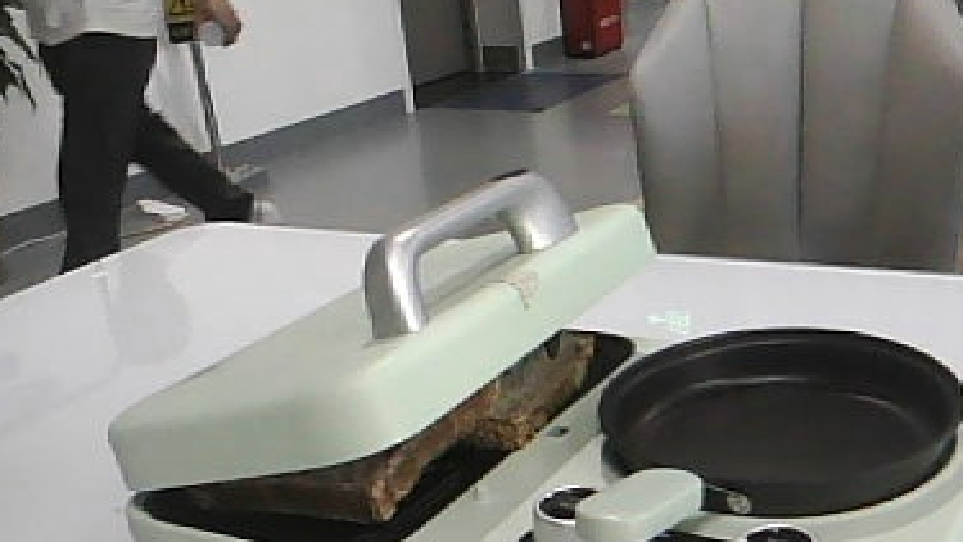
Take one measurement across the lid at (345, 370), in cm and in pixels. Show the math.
Real size ~ 21.6 cm
Opposite edges: (177, 485), (575, 216)
Apparent size = sqrt((575 - 177)**2 + (485 - 216)**2) = 480 px
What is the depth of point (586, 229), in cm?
61.5
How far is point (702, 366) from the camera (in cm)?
62.8
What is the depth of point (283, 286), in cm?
102.6
